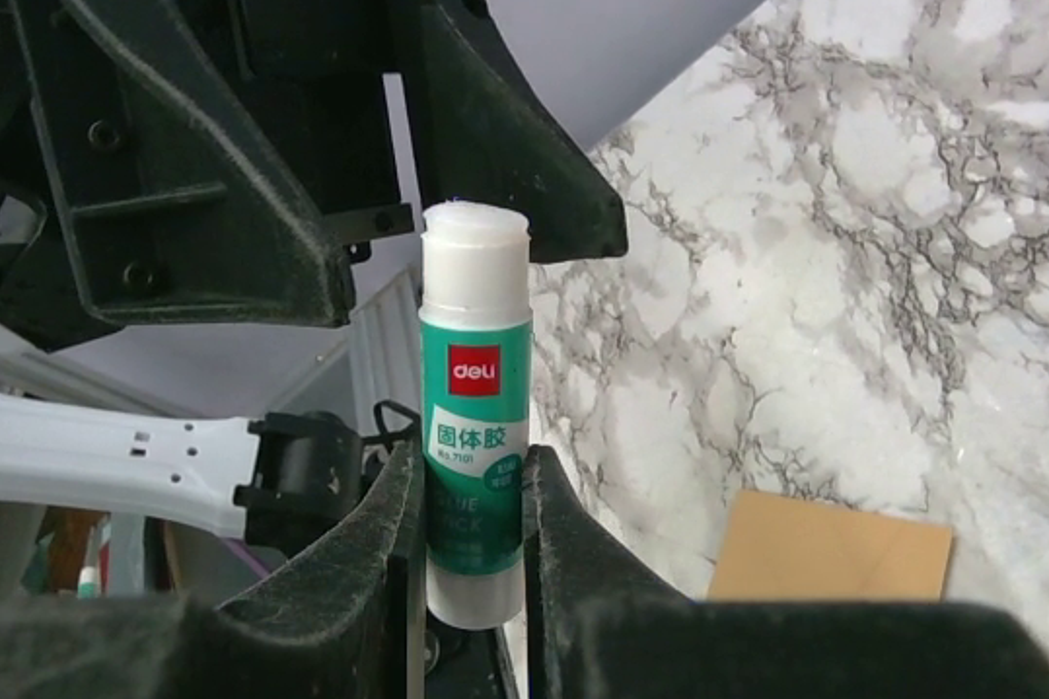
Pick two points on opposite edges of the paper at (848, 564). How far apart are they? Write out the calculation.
Actual size ≈ 10.7 cm
Opposite edges: (723, 543), (942, 581)
Size in pixels = √((942 - 723)² + (581 - 543)²) = 222 px
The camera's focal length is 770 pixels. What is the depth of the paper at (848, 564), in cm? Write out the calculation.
Distance = focal length · actual size / size in pixels = 770 · 10.7 / 222 = 37.1 cm
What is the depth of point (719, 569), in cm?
40.6
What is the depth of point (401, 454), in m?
0.137
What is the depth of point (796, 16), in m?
0.562
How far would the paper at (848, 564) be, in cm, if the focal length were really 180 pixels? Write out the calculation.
Distance = focal length · actual size / size in pixels = 180 · 10.7 / 222 = 8.7 cm
